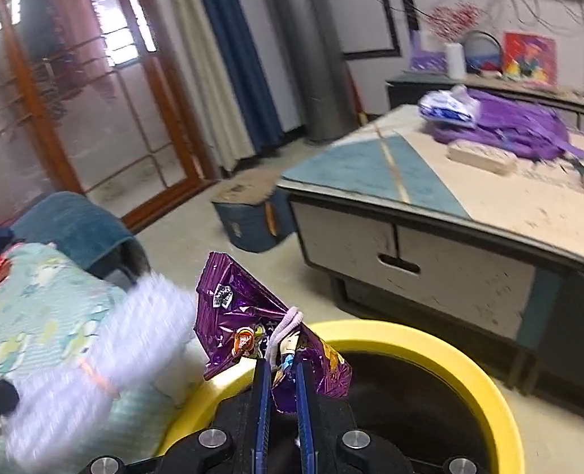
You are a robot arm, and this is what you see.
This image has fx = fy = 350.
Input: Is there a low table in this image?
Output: yes
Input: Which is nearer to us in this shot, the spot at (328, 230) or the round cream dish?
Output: not in frame
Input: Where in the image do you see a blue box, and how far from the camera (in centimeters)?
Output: (249, 217), 130.5 cm
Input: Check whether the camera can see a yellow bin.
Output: yes
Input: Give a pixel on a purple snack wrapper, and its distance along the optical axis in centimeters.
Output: (263, 333), 12.7 cm
